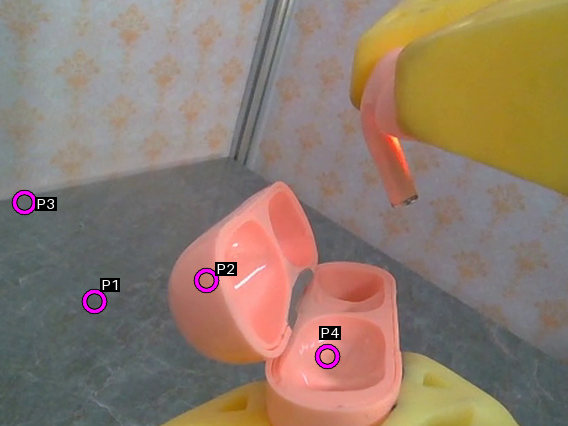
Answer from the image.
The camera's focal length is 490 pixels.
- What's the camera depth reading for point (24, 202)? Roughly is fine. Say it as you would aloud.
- six hundred forty millimetres
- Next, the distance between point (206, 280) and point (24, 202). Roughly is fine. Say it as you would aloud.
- six hundred fifty-five millimetres
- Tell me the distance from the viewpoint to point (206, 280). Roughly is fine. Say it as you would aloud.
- sixty-eight millimetres
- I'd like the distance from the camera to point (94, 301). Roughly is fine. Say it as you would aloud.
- five hundred twenty-two millimetres
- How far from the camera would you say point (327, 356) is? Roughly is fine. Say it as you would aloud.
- eighty-three millimetres
